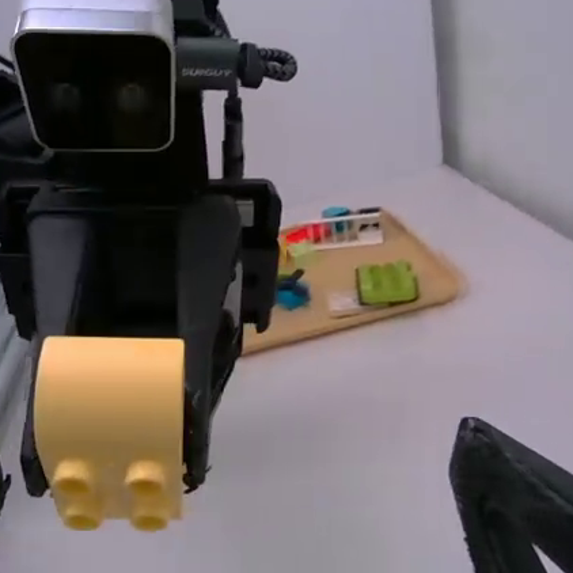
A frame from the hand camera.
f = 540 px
**Question:** Relative to where the hand is now, is the yellow block left or right?
**Answer:** Left.

**Question:** how much further does the gripper need to advance to be level with the yellow block
**Answer:** 17 millimetres.

